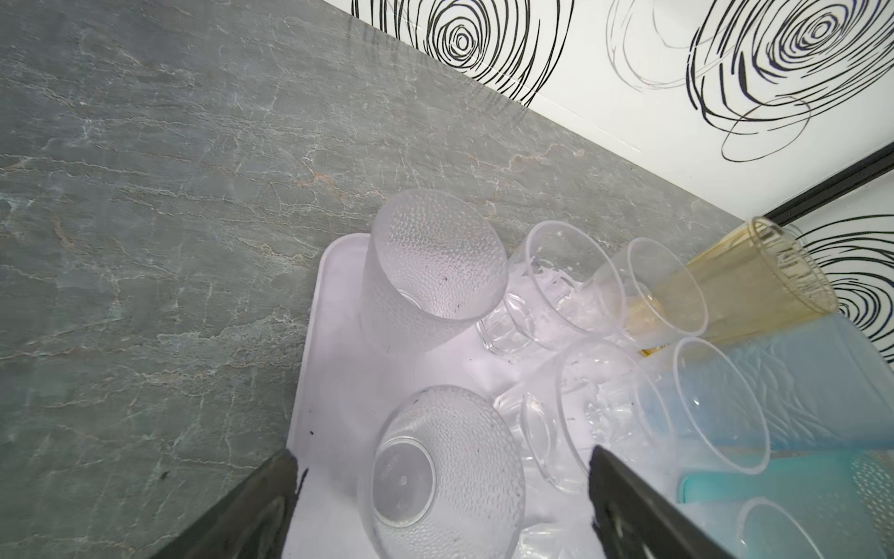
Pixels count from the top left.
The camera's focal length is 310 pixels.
> Work out how far left or right the tray at pixel [355, 383] is from the claw. In centimeters, please. Tell me briefly.
My estimate is 5.8 centimetres to the left.
> Question for the scene: gripper goes 19 centimetres ahead in its facing direction — is the tray at pixel [355, 383] still beyond it?
no
